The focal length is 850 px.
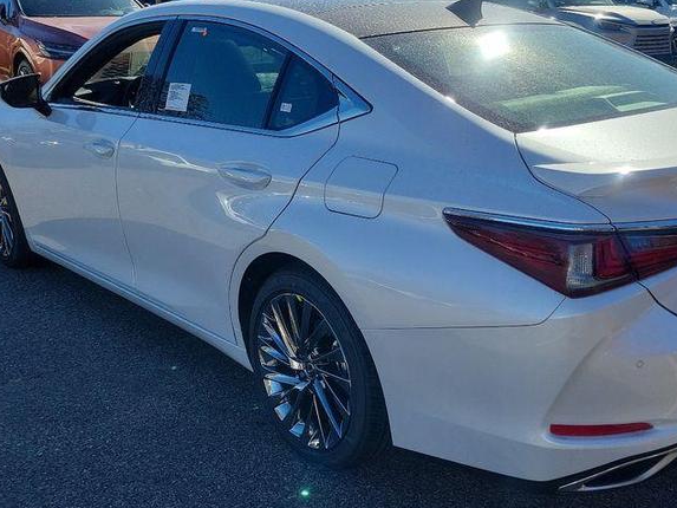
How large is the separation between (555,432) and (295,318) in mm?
1103

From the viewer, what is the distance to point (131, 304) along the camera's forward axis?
4.84 metres

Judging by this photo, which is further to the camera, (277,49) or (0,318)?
(0,318)

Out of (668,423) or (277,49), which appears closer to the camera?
(668,423)

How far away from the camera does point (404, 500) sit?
290 centimetres

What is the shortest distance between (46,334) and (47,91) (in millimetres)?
1280

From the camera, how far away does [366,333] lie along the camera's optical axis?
8.67 ft

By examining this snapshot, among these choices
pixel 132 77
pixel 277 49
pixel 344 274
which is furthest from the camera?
pixel 132 77

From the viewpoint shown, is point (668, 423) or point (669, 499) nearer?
point (668, 423)

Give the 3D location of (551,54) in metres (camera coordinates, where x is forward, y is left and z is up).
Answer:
(3.27, -0.83, 0.78)

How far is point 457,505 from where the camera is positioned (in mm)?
2856

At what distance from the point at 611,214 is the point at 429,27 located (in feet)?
4.53

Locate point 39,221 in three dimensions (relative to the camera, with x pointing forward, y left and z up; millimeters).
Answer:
(4841, 1647, 179)

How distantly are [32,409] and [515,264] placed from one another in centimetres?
234

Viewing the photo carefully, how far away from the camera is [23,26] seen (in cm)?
1035

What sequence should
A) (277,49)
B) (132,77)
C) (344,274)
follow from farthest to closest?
(132,77)
(277,49)
(344,274)

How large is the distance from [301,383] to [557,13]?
1263cm

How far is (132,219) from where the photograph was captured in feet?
12.7

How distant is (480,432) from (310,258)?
2.65 ft

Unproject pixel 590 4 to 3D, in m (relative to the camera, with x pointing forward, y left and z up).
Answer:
(15.03, -4.53, 4.50)

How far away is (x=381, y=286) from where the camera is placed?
2.54 m

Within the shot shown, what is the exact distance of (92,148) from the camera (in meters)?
4.11

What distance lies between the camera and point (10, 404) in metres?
3.71
